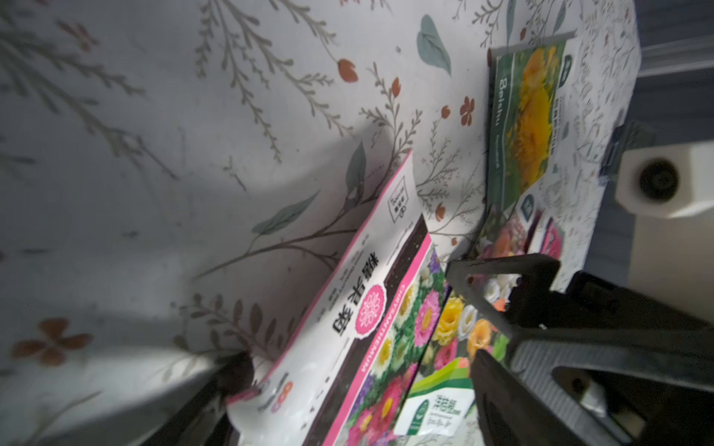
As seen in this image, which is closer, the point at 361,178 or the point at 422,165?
the point at 361,178

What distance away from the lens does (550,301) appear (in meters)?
0.165

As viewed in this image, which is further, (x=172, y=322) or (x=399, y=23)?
(x=399, y=23)

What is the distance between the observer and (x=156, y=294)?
74 mm

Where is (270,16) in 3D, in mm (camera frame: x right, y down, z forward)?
(-27, -60, 78)

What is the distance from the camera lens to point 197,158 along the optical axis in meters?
0.074

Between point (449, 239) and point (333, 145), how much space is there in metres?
0.111

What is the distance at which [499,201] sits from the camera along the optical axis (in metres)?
0.209

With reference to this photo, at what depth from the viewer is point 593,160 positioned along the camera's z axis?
1.349 ft

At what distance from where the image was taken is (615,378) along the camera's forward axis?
0.384 feet

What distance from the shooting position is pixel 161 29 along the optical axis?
63mm

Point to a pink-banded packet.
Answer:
[372,309]

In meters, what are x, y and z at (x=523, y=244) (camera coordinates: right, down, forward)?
(0.181, 0.022, 0.271)

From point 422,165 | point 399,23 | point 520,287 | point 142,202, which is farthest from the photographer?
point 520,287

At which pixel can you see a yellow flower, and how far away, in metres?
(529, 116), 0.210 metres

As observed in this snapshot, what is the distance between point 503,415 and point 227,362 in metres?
0.094

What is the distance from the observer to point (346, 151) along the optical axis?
10.6cm

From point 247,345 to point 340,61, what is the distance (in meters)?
0.108

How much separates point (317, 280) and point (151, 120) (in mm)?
76
